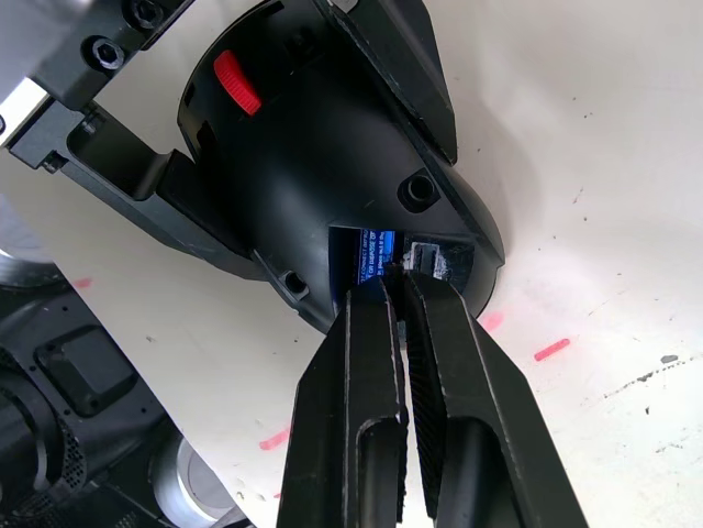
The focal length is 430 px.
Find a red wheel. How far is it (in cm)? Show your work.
Location: (236, 83)
Opposite edges: (219, 55), (254, 114)
Span in the image = sqrt((254 - 219)^2 + (114 - 55)^2) = 69 px
Actual span ≈ 1.8 cm
Distance = focal length * actual span / span in the image = 430 * 1.8 / 69 = 11.2 cm
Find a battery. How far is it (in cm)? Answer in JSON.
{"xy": [361, 254], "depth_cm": 11.1}
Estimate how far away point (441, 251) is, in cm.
10.7
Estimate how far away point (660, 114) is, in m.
0.110
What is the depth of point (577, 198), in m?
0.119
